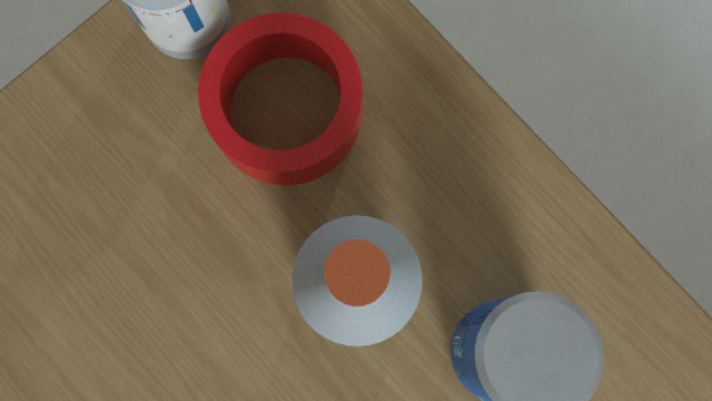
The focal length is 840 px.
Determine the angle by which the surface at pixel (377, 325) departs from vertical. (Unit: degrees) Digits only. 30
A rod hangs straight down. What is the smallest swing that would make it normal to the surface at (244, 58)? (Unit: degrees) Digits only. 90
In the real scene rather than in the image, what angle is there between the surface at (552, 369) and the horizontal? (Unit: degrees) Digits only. 0
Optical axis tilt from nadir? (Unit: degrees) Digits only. 9
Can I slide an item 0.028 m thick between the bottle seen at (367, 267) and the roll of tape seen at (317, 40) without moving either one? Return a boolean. true
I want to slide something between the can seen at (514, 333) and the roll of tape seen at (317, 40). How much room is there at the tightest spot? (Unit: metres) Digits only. 0.130
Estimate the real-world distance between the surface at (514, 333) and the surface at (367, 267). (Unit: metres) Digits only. 0.098
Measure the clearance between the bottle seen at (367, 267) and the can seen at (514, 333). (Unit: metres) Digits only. 0.034
